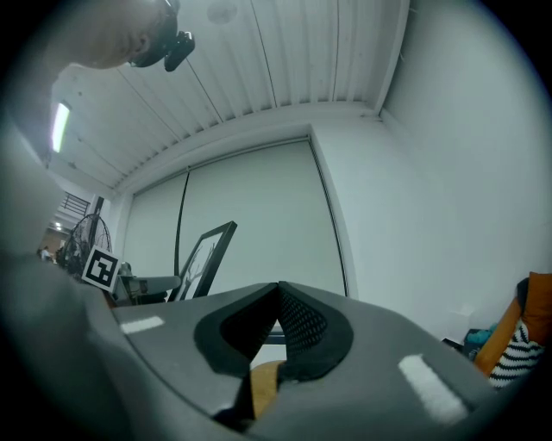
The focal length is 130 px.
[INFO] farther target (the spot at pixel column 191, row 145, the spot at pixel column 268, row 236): The spot at pixel column 191, row 145.
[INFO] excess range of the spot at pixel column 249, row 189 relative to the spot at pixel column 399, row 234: 0.568 m.
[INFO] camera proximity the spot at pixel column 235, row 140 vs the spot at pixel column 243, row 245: The spot at pixel column 243, row 245.
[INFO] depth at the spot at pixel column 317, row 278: 0.958 m.
